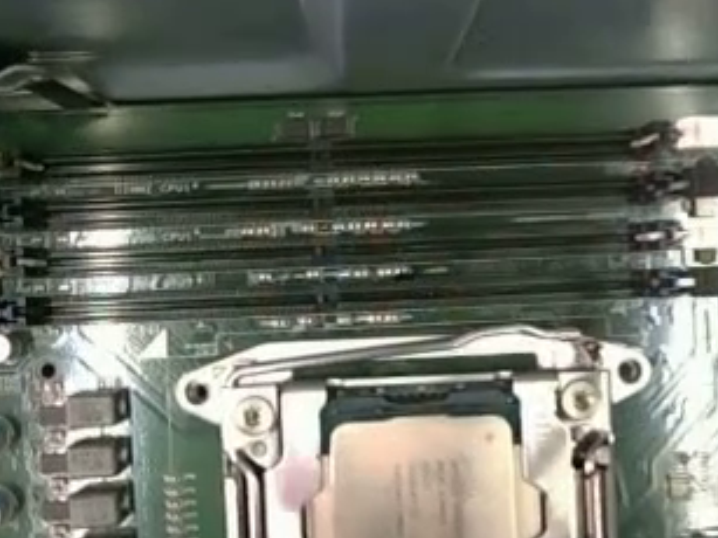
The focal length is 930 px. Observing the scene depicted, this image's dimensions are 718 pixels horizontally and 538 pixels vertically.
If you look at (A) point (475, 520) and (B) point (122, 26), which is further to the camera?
(A) point (475, 520)

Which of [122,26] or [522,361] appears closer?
[122,26]

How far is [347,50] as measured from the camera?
174mm

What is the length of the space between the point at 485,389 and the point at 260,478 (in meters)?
0.051

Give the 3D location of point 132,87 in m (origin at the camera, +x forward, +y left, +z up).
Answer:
(0.199, 0.048, 0.039)

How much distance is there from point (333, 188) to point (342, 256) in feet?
0.048

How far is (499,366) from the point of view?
19.9cm

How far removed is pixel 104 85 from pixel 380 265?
0.230 ft

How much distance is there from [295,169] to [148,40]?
43 mm

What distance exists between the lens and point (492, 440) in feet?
0.638

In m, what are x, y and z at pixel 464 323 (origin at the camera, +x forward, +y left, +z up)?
(0.201, -0.023, -0.012)

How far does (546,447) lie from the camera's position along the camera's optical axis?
0.196 meters

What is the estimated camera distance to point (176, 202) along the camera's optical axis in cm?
20.0

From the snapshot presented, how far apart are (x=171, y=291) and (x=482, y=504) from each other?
8.0cm

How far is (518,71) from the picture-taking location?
19.5 centimetres

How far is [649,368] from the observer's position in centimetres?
20.3

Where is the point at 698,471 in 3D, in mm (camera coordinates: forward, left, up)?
(203, -75, -45)

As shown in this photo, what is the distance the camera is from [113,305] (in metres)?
0.200

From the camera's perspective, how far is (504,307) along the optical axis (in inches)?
7.92

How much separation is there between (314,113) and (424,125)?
0.079ft

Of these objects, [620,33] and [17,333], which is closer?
[620,33]
